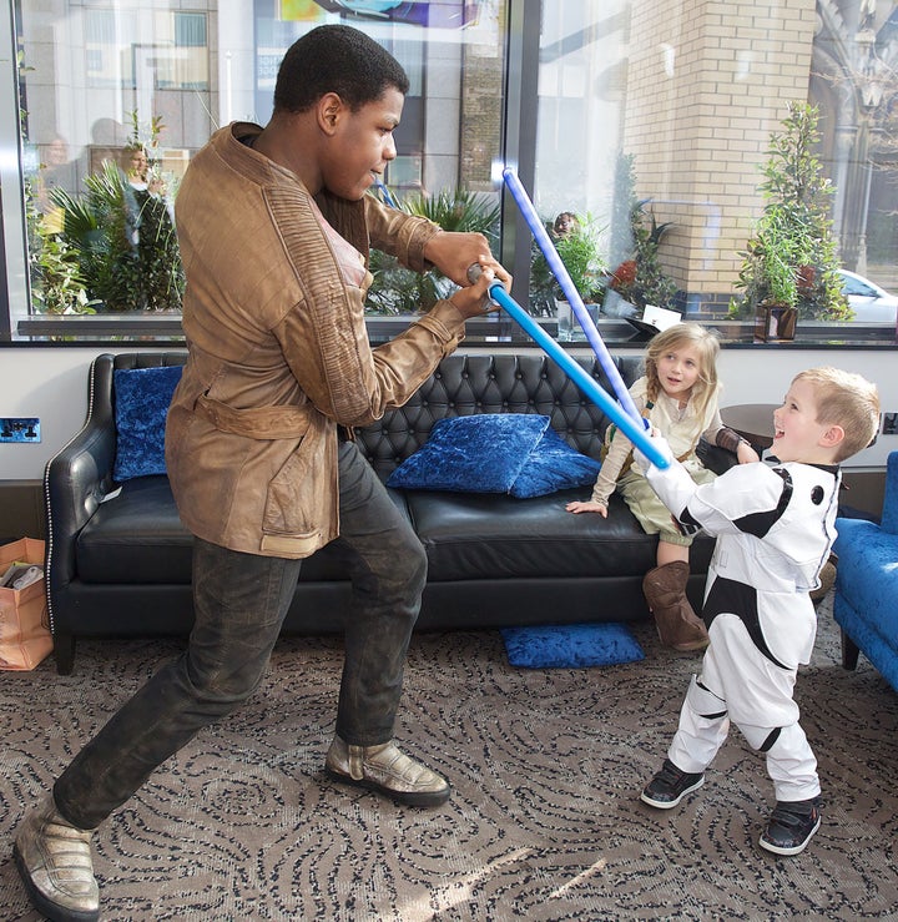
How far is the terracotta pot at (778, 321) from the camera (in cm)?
420.3
